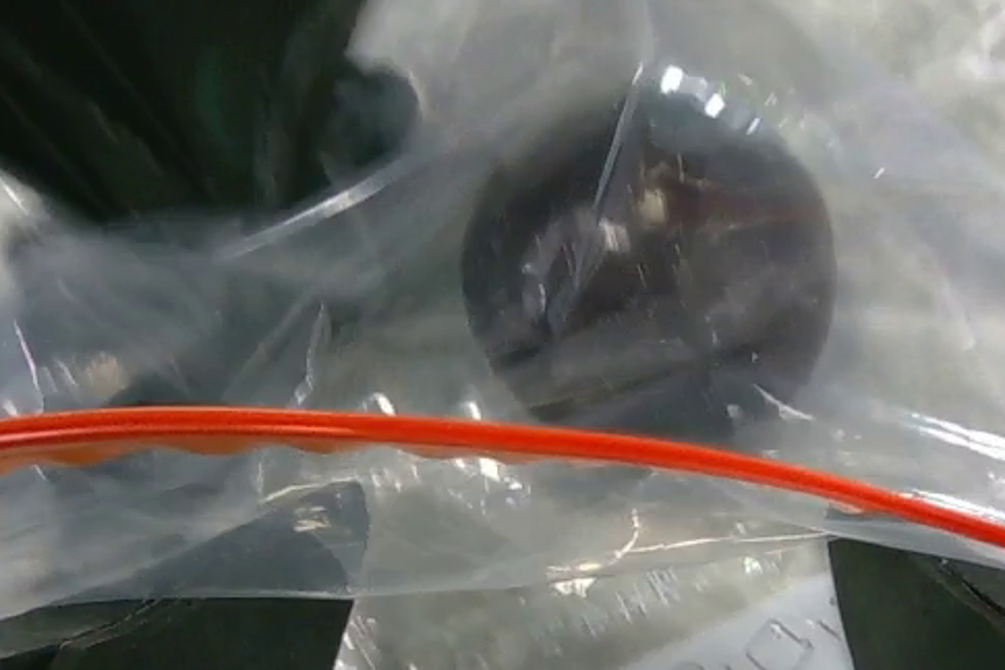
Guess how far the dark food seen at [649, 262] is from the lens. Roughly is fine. ~7 inches
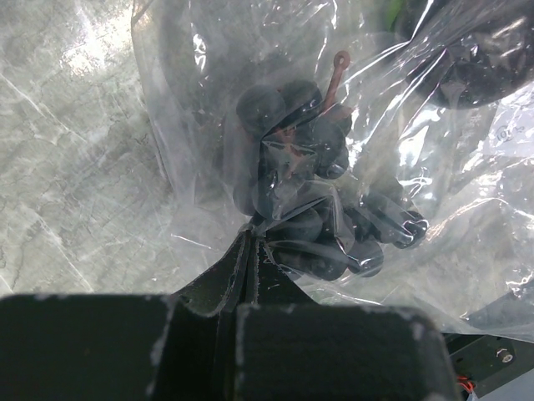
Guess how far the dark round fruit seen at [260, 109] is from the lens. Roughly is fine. ~6 inches
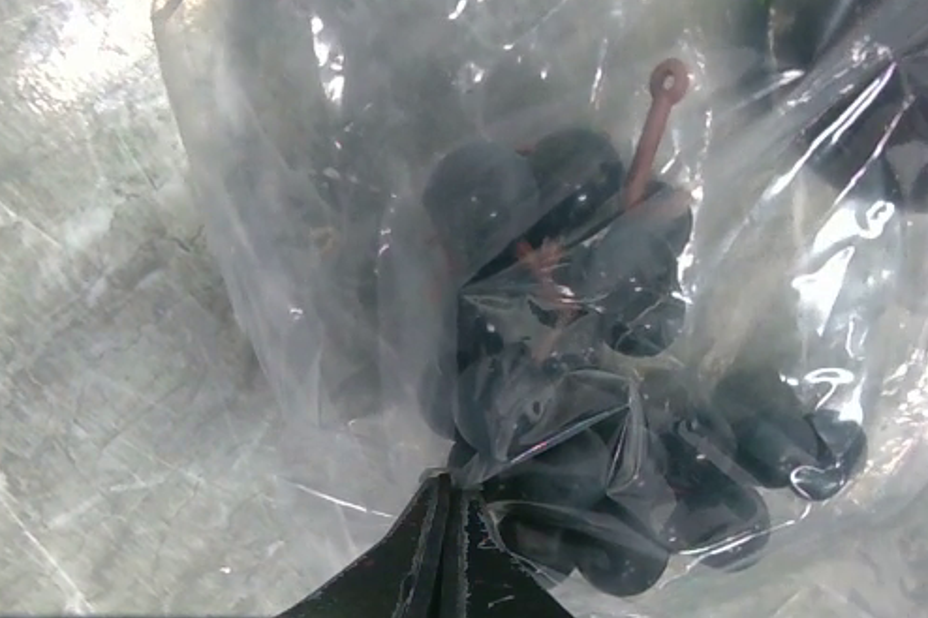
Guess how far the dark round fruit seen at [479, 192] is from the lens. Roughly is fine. ~6 inches
